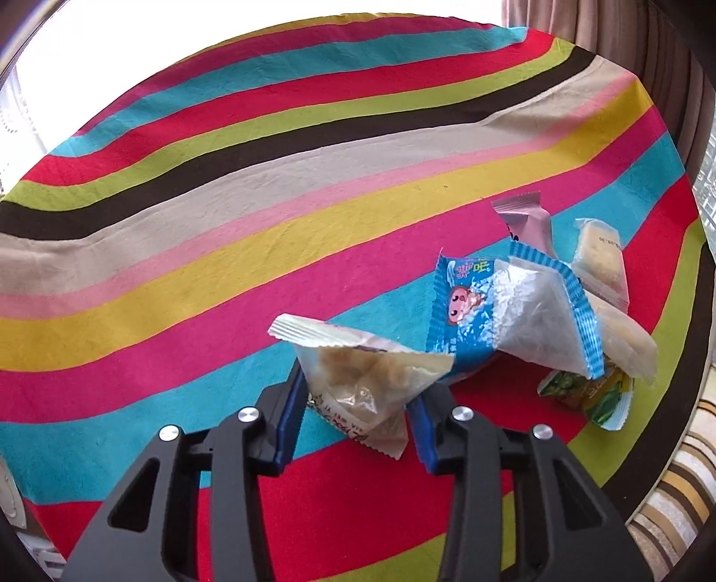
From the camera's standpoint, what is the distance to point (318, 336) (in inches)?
3.89

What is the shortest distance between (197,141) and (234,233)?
0.150 meters

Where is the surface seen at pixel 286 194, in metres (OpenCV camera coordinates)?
(-0.058, -0.083, 0.212)

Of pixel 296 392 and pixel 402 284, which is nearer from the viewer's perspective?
pixel 296 392

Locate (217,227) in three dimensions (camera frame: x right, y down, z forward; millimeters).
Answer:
(-112, -54, 196)

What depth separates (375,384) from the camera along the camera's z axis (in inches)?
3.64

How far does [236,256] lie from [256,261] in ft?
0.058

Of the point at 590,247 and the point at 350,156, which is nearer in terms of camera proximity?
the point at 590,247

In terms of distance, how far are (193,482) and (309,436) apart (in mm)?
70

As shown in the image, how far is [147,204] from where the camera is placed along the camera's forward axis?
19.8 centimetres

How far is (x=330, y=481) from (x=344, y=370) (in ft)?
0.212

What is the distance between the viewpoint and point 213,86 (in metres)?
0.248

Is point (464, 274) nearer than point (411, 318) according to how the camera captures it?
Yes

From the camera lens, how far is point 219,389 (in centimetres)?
13.9

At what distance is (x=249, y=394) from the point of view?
0.447 feet

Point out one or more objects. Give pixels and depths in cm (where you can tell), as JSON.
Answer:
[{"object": "blue cartoon packet", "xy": [466, 309], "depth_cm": 11.9}, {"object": "pink packet", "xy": [528, 224], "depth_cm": 13.3}, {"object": "clear nut snack packet", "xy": [358, 381]}, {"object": "pale biscuit packet", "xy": [600, 255]}, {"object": "green packet", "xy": [591, 399]}]

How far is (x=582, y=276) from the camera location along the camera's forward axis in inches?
5.04

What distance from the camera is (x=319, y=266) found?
177mm
